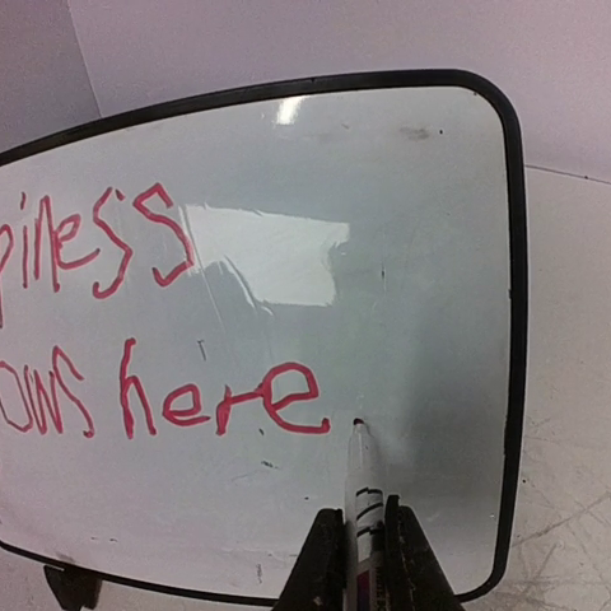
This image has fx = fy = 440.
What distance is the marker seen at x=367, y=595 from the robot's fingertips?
0.034 m.
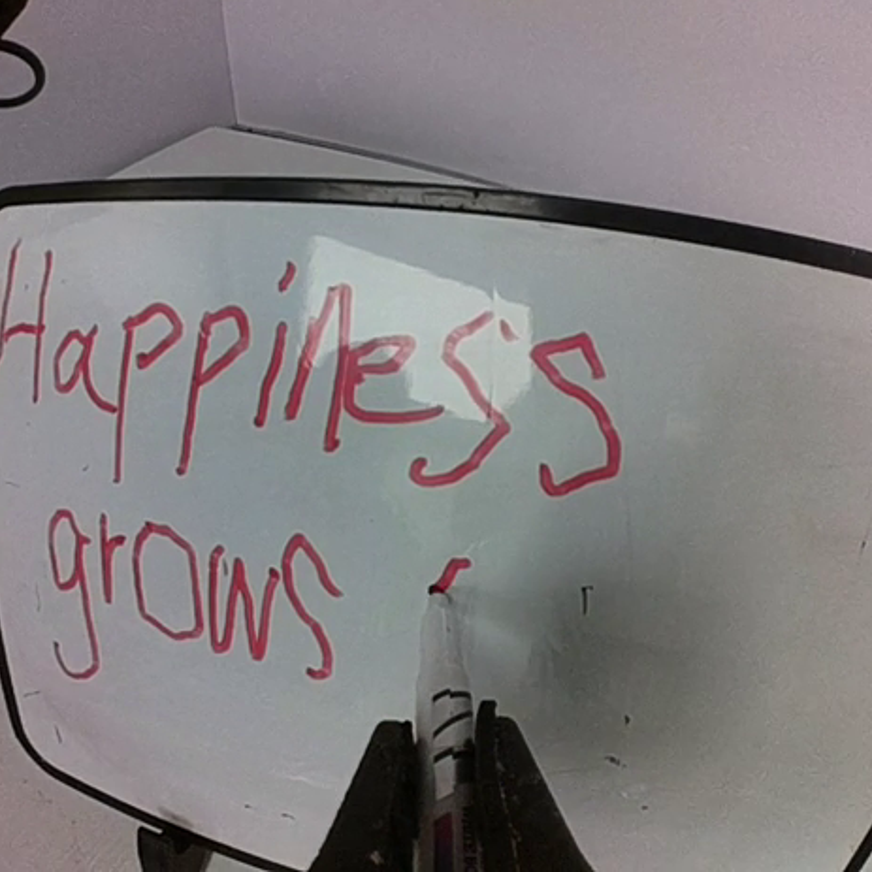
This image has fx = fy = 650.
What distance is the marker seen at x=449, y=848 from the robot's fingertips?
0.033 m.
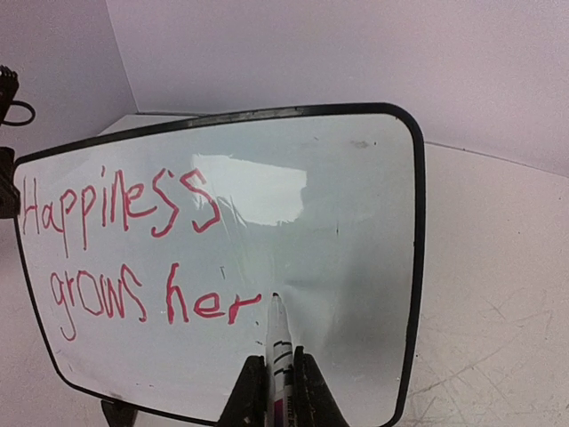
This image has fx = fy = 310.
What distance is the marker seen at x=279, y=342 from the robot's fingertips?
0.009 m.
